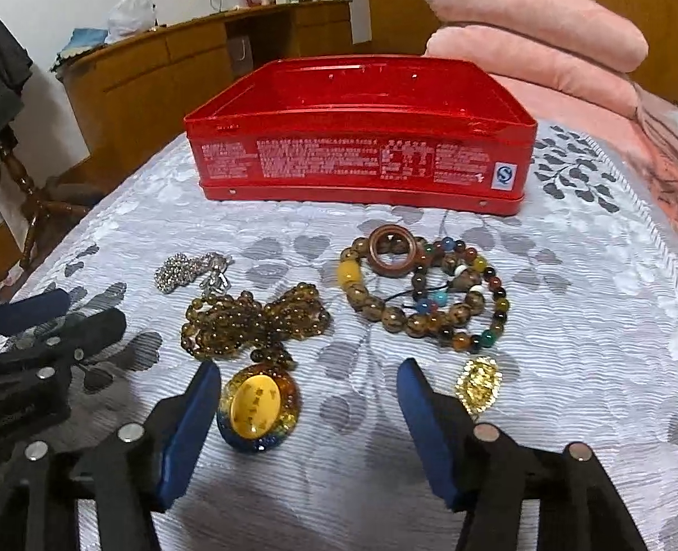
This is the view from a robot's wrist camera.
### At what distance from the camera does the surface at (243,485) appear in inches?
4.4 in

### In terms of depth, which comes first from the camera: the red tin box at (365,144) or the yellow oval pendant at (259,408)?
The yellow oval pendant

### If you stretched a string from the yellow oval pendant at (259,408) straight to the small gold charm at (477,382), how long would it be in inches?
3.6 in

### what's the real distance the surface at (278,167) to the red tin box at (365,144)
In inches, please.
2.4 in

